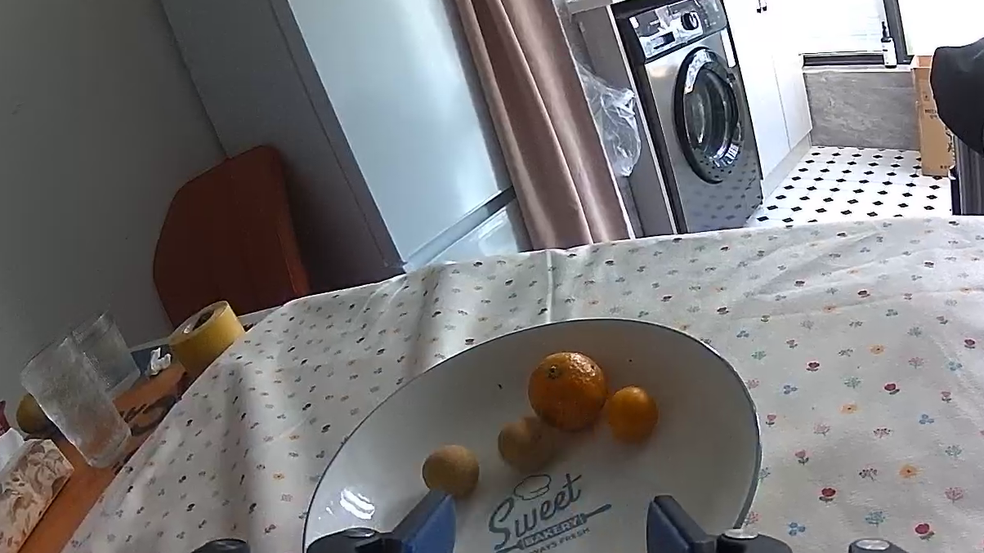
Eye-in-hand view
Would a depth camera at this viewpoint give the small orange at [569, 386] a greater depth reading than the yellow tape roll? no
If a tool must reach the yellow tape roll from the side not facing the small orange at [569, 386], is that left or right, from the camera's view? left
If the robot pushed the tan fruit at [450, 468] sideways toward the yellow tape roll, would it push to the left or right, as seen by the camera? left
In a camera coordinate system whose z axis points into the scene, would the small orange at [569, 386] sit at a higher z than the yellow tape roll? no
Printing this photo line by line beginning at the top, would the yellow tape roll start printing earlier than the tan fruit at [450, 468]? yes
